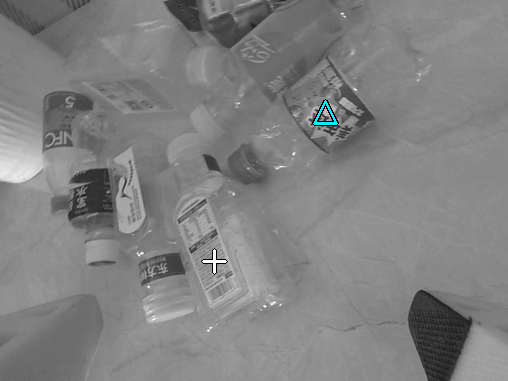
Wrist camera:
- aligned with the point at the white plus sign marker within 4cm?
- no
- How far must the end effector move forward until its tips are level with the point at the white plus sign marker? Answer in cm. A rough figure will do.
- 10cm
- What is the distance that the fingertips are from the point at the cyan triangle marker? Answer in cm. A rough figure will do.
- 15cm
